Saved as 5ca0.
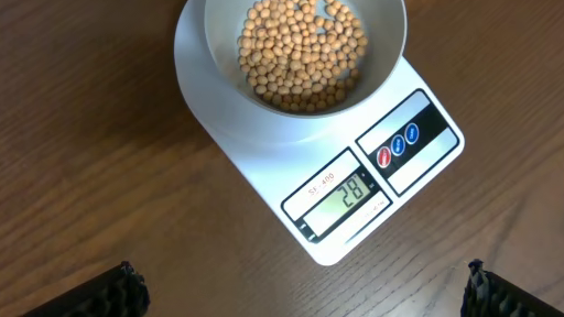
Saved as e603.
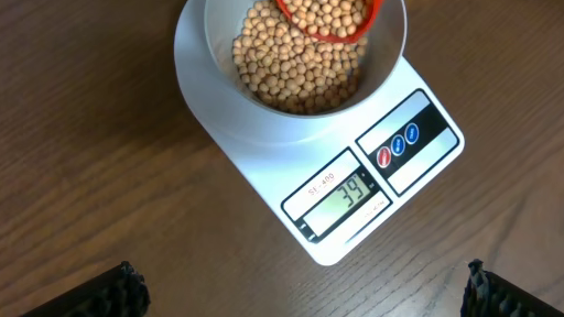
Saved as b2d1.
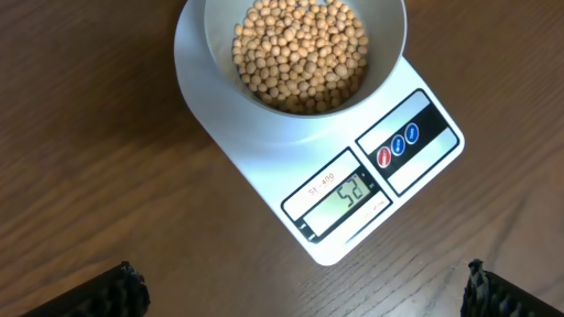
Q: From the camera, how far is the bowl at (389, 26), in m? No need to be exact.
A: Estimated at 0.22 m.
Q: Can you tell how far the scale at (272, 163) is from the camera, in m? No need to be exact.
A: The depth is 0.26 m.
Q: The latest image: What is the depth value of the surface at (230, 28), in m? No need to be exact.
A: Roughly 0.24 m.
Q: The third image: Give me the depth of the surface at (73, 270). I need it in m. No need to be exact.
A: Roughly 0.27 m from the viewpoint.
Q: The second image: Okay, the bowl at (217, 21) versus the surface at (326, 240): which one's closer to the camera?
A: Closer: the bowl at (217, 21)
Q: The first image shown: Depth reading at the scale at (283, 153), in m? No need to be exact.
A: Somewhere near 0.26 m.
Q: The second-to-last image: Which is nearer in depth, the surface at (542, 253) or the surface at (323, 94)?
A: The surface at (323, 94) is closer to the camera.
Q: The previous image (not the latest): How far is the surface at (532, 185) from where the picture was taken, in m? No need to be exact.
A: Roughly 0.28 m from the viewpoint.
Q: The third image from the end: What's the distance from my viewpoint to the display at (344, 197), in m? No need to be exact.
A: It's roughly 0.26 m from the lens.
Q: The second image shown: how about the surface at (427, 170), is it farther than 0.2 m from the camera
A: yes
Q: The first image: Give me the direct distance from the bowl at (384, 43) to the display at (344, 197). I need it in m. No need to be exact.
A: Somewhere around 0.11 m.
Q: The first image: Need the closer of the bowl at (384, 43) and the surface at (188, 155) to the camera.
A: I'd say the bowl at (384, 43).
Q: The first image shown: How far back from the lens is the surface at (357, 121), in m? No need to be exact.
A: Somewhere near 0.26 m.
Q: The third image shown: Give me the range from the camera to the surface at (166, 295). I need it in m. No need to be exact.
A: Its depth is about 0.27 m.
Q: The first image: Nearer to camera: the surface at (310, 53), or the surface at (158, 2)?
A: The surface at (310, 53) sits closer.
